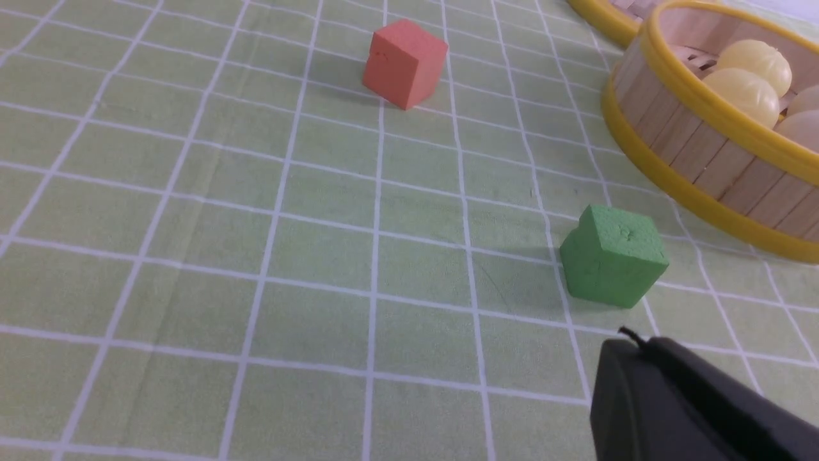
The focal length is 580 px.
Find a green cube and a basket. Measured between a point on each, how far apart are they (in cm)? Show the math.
Green cube: pixel (612, 264), depth ≈ 27.4 cm
Basket: pixel (704, 167), depth ≈ 36.2 cm
Offset across the image ≈ 10.4 cm
Depth offset = 36.2 - 27.4 = 8.8 cm
Straight-line distance = √(offset across the image² + depth offset²) = √(10.4² + 8.8²) = 13.6 cm
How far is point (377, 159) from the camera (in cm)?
32.1
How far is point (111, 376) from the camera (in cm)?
20.0
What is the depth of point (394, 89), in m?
0.357
